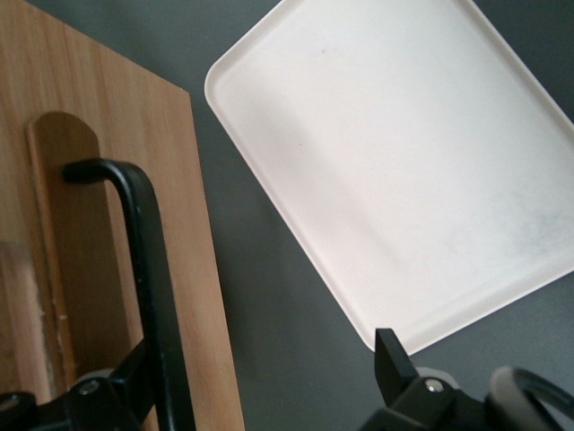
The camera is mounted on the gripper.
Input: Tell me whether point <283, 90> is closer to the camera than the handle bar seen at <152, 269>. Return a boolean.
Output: False
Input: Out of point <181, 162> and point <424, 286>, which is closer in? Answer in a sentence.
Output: Of point <424, 286> and point <181, 162>, the one nearer the lens is point <181, 162>.
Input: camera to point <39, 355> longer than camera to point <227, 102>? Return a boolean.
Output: False
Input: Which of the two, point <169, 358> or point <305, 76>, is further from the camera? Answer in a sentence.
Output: Seen from the camera, of point <169, 358> and point <305, 76> the further one is point <305, 76>.
